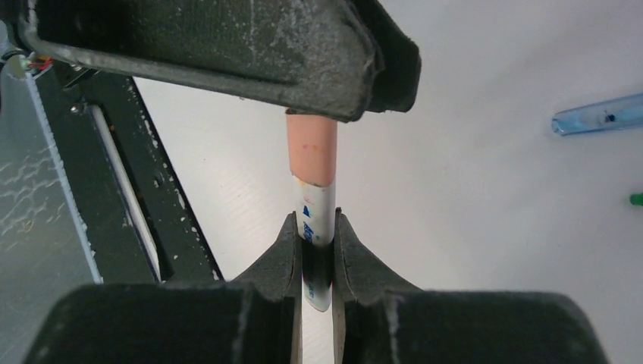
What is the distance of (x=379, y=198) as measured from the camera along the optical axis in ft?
0.966

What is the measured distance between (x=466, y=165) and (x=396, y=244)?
91 millimetres

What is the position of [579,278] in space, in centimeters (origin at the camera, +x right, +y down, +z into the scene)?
(19.6, 7.4, 24.8)

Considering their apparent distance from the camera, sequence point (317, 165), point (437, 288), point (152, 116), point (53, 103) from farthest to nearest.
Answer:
point (53, 103) → point (152, 116) → point (437, 288) → point (317, 165)

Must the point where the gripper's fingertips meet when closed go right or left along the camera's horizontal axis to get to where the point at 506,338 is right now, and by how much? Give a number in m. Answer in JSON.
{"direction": "right", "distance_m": 0.019}

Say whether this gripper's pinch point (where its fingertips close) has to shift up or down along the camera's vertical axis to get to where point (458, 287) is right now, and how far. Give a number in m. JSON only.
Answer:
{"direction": "down", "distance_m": 0.069}

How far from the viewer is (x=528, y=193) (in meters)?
0.267

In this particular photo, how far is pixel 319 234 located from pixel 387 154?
0.679ft

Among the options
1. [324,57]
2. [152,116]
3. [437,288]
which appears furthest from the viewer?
[152,116]

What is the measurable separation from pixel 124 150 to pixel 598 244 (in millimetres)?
462

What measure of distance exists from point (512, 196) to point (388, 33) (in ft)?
0.829

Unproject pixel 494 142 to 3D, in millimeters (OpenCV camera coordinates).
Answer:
(146, -34, 280)

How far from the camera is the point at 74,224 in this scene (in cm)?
36.3

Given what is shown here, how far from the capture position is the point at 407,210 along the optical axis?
0.287 metres

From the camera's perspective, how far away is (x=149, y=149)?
361 mm

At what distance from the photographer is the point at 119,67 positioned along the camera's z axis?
73 millimetres

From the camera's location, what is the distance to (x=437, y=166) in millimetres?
287

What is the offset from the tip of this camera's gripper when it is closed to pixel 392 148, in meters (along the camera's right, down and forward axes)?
(0.064, -0.048, 0.150)

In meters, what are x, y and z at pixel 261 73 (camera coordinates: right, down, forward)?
(-0.013, -0.022, 0.066)

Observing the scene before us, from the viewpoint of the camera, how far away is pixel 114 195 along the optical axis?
0.356 metres

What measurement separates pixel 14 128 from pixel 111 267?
0.797 ft

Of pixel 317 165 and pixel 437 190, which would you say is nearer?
pixel 317 165

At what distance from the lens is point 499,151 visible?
278 millimetres

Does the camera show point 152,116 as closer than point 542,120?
No

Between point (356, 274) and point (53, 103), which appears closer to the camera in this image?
point (356, 274)

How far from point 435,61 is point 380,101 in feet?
0.866

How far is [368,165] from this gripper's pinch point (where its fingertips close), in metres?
0.161
